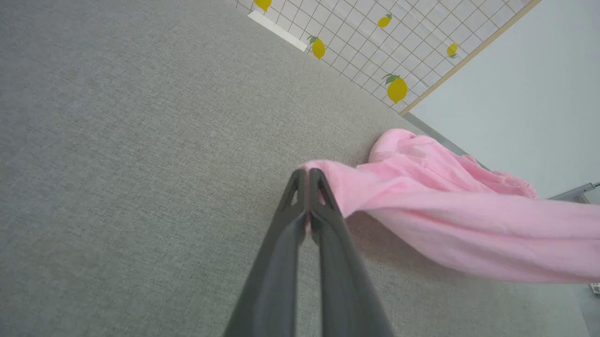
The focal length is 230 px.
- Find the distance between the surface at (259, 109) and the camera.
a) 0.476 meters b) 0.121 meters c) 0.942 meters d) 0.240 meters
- d
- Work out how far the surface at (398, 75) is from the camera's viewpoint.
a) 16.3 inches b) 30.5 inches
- b
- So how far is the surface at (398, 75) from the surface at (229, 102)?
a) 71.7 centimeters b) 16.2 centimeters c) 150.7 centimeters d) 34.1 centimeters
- a
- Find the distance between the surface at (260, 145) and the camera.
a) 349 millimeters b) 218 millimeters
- b
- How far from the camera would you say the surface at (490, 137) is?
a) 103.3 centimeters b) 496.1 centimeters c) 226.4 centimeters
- a
